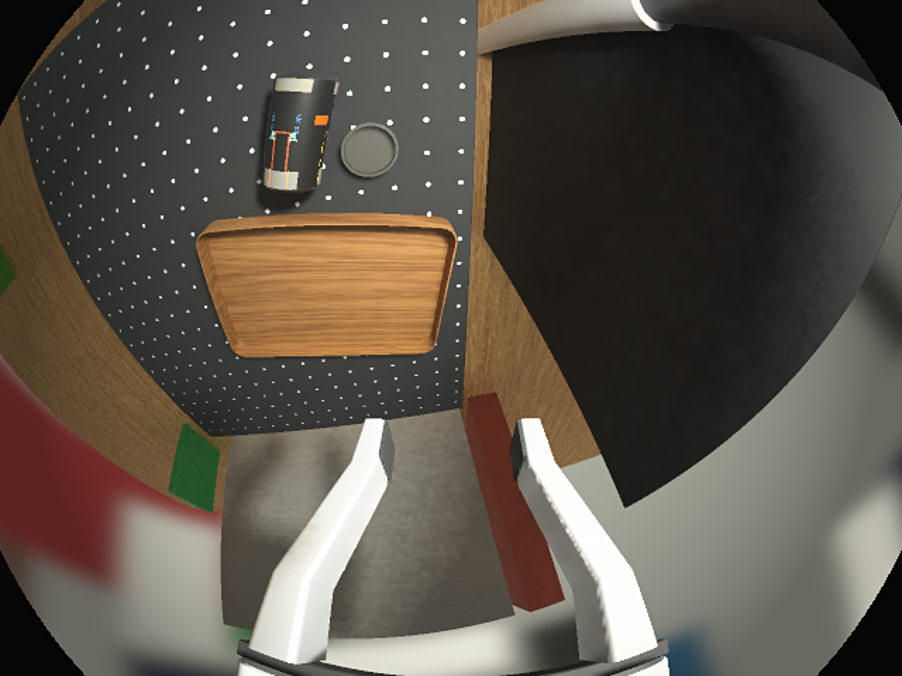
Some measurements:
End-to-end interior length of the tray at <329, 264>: 0.339m
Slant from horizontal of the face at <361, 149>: 0 degrees
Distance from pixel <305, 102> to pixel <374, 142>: 0.105m
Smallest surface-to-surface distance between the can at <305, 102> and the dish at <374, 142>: 0.019m
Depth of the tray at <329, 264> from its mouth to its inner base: 0.030m
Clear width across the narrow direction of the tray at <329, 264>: 0.224m
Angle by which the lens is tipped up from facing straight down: 47 degrees
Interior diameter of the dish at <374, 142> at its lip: 0.058m
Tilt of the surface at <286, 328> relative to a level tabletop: 0 degrees
